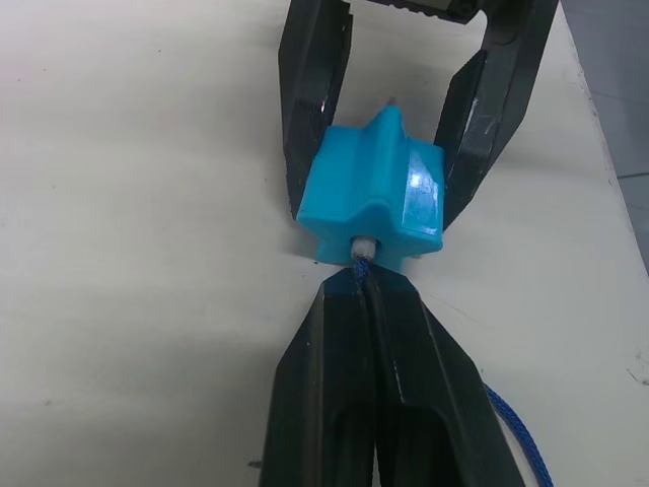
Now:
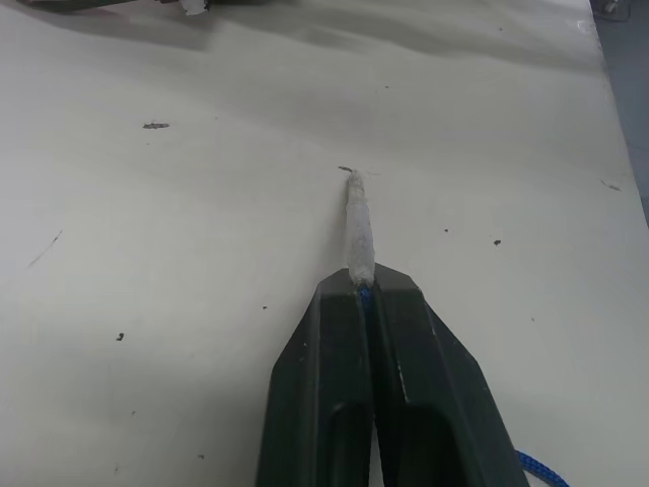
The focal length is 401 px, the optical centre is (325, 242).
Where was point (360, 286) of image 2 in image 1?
on the gripper
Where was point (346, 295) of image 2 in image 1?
on the gripper
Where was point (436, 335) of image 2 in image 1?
on the gripper
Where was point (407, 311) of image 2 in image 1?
on the gripper
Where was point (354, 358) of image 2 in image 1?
on the gripper
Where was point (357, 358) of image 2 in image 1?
on the gripper
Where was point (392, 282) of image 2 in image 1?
on the gripper
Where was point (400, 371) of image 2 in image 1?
on the gripper
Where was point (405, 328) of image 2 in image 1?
on the gripper
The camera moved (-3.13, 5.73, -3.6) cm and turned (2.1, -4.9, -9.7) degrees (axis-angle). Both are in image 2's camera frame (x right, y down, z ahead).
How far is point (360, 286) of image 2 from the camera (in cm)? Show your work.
Match in image 1: it moves with the camera, so can't triangulate
Estimated depth ≈ 8.0 cm
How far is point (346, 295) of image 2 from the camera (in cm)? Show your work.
Match in image 1: it moves with the camera, so can't triangulate
Estimated depth ≈ 7.4 cm
